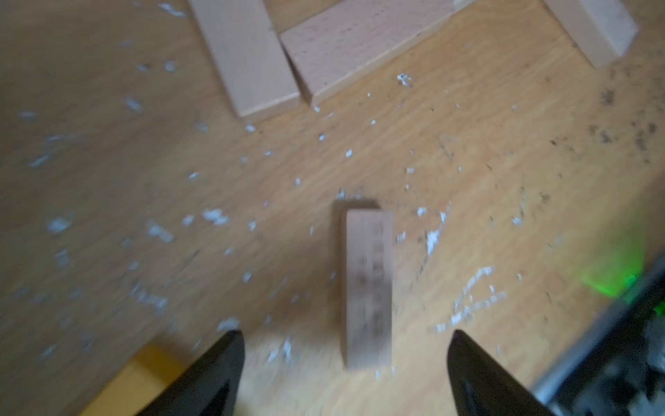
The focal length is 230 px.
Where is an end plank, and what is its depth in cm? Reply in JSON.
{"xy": [234, 22], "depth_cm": 9.7}
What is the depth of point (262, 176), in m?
0.112
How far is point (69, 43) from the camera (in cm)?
9.4
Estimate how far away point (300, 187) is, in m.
0.116
